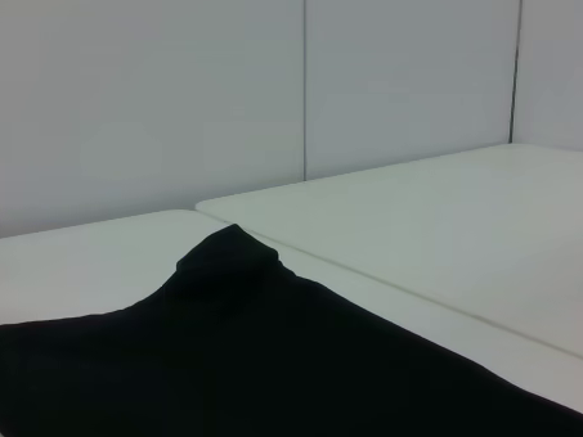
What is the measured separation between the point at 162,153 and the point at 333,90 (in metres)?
0.252

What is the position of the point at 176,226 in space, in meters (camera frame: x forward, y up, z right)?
(0.800, -0.009, -0.118)

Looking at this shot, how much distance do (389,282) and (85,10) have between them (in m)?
0.424

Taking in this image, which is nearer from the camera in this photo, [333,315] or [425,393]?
[425,393]

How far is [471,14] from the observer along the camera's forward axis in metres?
1.105

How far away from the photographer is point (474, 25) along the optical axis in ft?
3.653

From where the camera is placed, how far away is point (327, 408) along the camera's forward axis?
43.7 cm

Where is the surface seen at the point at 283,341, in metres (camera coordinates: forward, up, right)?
(0.520, -0.081, -0.005)

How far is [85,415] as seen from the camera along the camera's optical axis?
422mm

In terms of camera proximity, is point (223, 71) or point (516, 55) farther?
point (516, 55)

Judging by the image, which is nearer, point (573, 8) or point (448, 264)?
point (448, 264)

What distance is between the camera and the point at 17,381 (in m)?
0.455

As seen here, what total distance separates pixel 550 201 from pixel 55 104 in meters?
0.549

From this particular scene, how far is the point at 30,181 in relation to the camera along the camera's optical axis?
0.801m

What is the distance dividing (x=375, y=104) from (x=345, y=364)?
0.612m

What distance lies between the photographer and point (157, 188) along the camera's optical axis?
34.97 inches

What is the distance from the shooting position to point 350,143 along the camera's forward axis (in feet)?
3.406
